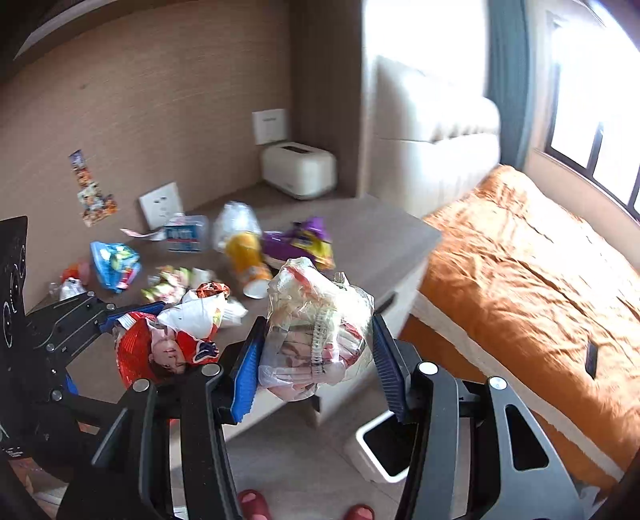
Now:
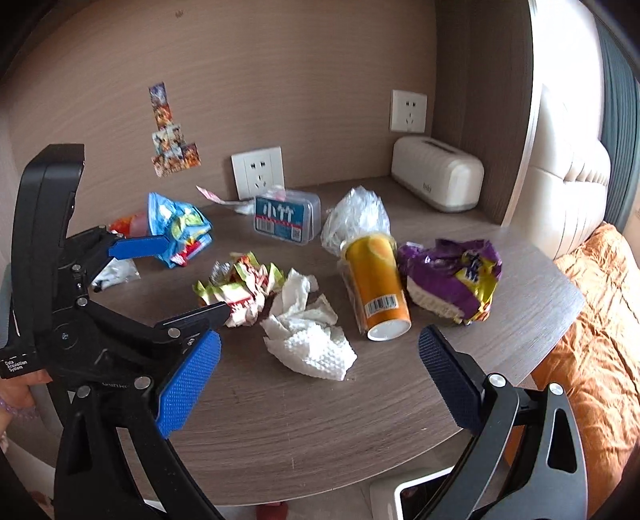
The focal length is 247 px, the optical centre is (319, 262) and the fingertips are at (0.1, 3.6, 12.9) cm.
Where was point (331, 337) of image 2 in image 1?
[228, 302]
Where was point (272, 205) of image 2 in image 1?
[175, 229]
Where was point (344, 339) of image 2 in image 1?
[236, 302]
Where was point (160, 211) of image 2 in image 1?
[101, 254]
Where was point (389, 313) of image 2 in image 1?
[255, 278]
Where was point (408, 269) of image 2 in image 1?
[265, 248]
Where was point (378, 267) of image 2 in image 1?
[245, 253]
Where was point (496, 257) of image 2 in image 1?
[317, 226]
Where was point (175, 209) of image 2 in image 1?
[111, 249]
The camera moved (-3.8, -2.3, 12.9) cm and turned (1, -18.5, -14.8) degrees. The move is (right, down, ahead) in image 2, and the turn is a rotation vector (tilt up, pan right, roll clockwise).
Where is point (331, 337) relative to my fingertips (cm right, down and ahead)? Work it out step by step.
Same point in image 1: (228, 302)
Lens distortion: small
Without the rotation = (228, 302) rotated by (-1, 18.5, 14.8) degrees = (304, 290)
Disparity in y = 290 - 337 = -47 px
Pixels from centre = 290 - 262 = 28 px
Depth = (focal length * move down - pixels from centre * move ahead) / disparity = (247 * (-2.3) - 28 * 12.9) / (-47) = (-568.1 - 361.2) / (-47) = -929.3 / (-47) = 19.8 cm
Right of the camera ~ 1.0 cm
Down from the camera ~ 6.2 cm
From the fingertips = (right, down, depth) - fingertips = (1.0, 6.2, 19.8) - (0.1, 3.6, 12.9) = (0.9, 2.6, 6.9) cm
Would closing now pinch that exact spot? no
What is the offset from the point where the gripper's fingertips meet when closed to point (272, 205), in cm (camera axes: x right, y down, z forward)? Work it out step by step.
Same point in image 1: (175, 229)
Lens distortion: too large to triangulate
Depth ~ 29.2 cm
Right of the camera ~ -5.8 cm
Down from the camera ~ -7.0 cm
From the fingertips = (right, down, depth) - fingertips = (-5.8, -7.0, 29.2) - (0.1, 3.6, 12.9) = (-5.9, -10.6, 16.3) cm
Would closing now pinch that exact spot? no
